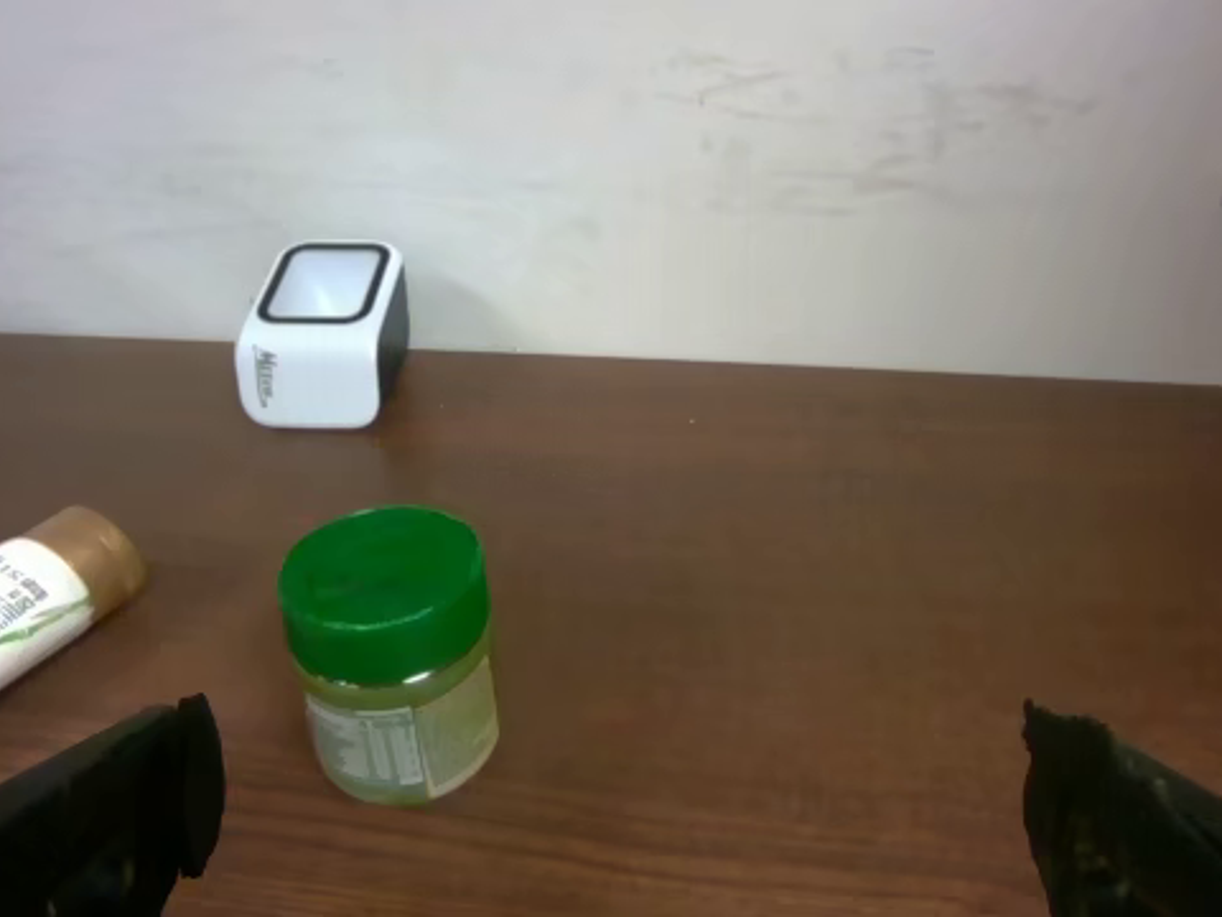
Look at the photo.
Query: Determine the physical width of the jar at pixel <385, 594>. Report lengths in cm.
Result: 5.9 cm, roughly.
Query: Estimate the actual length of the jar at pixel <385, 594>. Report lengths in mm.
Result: It measures roughly 101 mm.
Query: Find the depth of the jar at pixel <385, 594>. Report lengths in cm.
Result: Depth: 25.5 cm.
